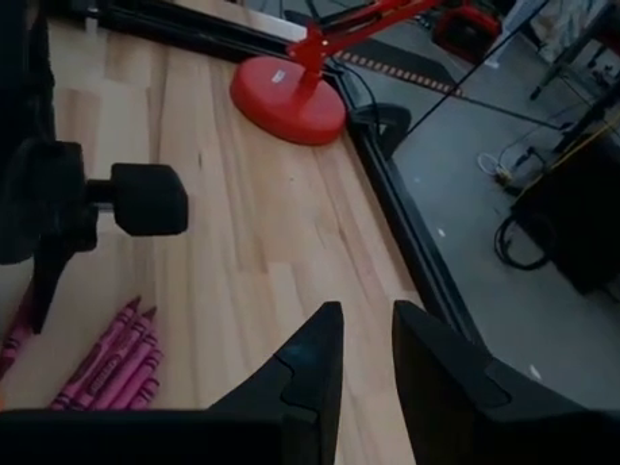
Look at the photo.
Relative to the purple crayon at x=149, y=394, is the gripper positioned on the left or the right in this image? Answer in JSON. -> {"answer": "right"}
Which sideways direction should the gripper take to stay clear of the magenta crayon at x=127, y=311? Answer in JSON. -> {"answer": "right"}
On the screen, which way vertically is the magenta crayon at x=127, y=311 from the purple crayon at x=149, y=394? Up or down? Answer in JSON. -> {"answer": "up"}
